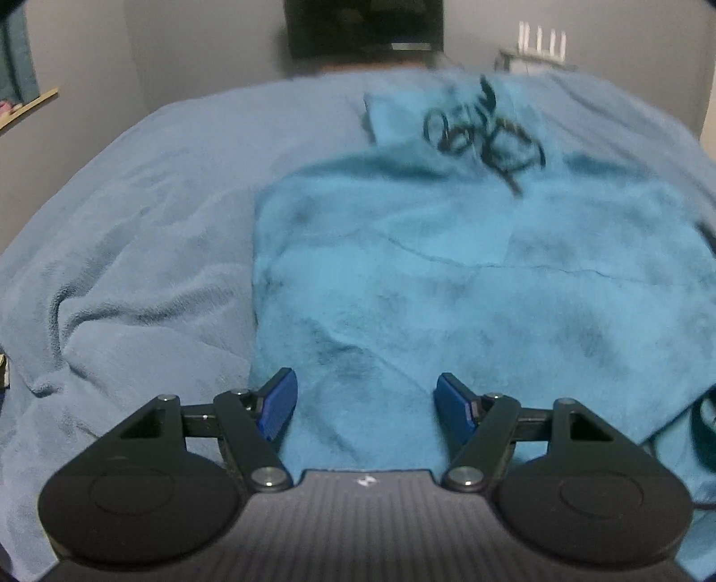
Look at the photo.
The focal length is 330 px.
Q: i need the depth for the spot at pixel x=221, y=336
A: 22.0cm
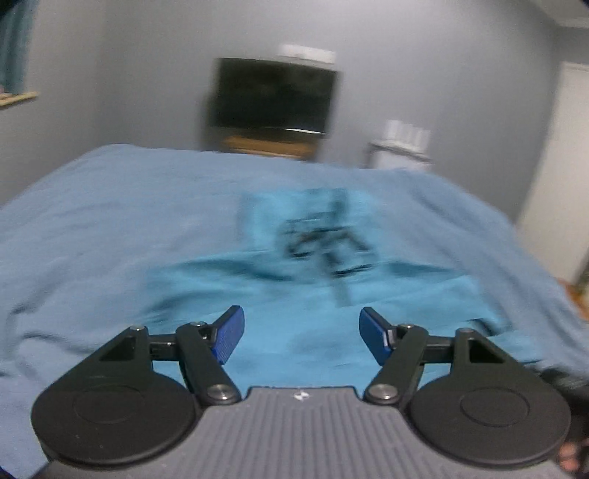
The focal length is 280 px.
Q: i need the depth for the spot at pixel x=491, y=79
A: 147.1cm
